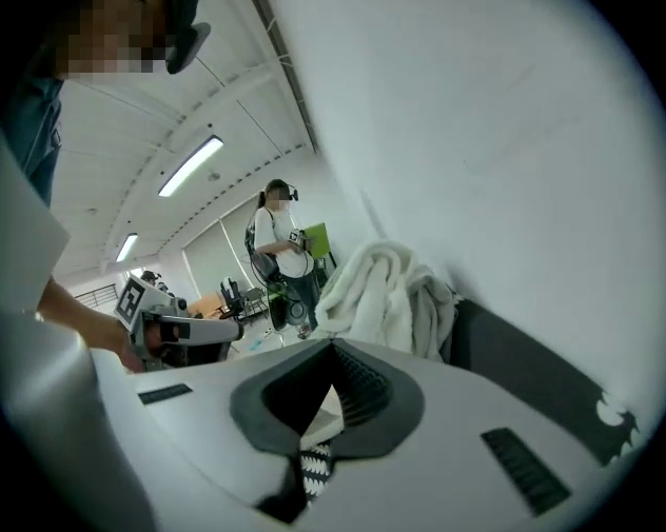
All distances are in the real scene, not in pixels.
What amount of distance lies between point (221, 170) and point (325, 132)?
6.671ft

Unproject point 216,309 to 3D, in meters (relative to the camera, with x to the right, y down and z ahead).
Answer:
(-2.746, 1.015, 3.254)

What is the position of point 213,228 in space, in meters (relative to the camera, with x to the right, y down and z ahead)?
(-2.854, -0.899, 3.278)

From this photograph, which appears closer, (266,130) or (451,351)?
(451,351)

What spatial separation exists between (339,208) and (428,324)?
9.471ft

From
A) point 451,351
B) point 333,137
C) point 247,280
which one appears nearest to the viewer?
point 451,351

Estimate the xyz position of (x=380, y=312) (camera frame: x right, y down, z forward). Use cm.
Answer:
(10.7, 10.4, 34.3)

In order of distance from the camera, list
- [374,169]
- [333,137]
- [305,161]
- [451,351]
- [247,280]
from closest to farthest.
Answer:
[451,351] → [374,169] → [333,137] → [305,161] → [247,280]

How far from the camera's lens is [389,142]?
15.65 inches

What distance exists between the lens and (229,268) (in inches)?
136.33

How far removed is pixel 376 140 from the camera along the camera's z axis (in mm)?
467

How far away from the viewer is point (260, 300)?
10.736 feet

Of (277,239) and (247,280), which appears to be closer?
(277,239)

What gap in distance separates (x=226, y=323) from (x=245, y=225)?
3714 millimetres

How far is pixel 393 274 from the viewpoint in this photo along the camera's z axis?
0.387 m

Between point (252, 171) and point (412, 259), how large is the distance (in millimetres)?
3429

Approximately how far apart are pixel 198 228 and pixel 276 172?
233.6cm

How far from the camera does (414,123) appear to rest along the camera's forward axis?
0.831 ft

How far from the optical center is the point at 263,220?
107.4cm

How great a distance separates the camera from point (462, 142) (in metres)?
0.174

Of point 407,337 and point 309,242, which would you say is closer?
point 407,337

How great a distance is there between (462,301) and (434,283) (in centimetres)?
9.4

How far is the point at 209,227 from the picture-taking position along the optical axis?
10.594 feet
